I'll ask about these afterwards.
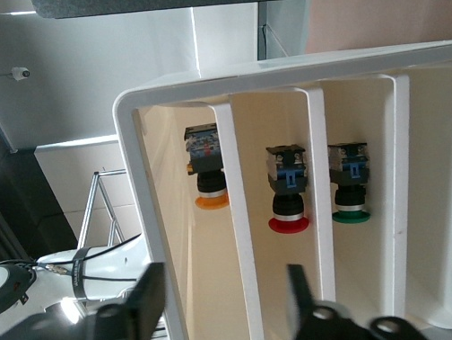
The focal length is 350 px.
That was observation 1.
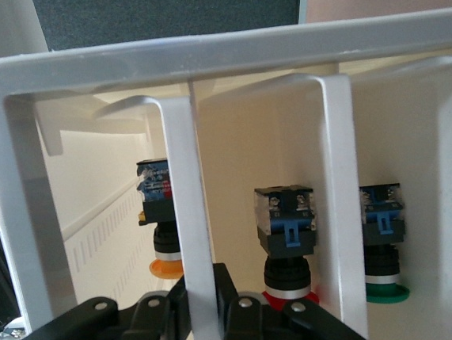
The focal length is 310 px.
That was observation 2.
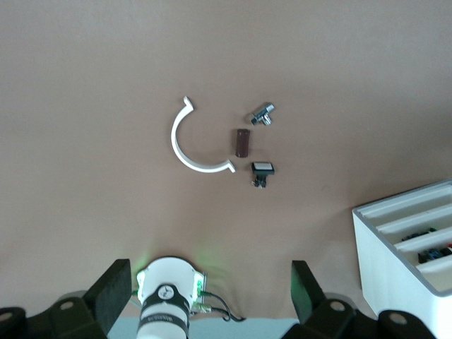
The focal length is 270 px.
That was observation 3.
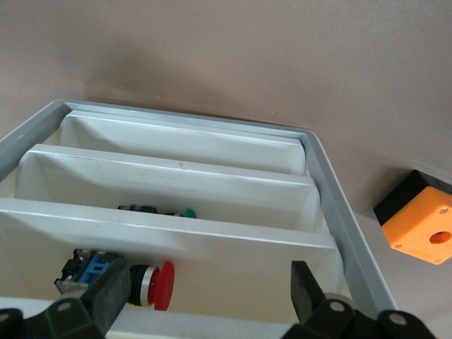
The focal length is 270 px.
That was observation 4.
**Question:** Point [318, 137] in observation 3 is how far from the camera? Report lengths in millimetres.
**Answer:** 649

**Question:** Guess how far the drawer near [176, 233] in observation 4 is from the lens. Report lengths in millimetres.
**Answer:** 188

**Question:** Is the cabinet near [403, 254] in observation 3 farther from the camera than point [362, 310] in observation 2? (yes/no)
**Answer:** Yes.

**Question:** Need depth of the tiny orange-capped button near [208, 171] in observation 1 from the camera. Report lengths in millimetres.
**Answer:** 322

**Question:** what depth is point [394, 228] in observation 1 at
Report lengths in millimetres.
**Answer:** 289

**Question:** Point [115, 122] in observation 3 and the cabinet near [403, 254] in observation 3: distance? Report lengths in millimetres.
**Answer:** 705

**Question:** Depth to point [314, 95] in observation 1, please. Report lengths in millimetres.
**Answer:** 241

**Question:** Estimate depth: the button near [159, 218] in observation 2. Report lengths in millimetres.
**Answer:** 191

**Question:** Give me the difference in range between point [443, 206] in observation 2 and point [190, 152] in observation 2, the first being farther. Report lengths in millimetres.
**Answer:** 43

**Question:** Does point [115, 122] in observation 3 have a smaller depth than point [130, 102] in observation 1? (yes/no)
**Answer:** No.

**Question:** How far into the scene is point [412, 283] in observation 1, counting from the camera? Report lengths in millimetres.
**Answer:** 378

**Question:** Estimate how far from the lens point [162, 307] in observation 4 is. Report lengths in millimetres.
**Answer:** 197

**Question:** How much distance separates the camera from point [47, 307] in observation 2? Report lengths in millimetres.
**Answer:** 120

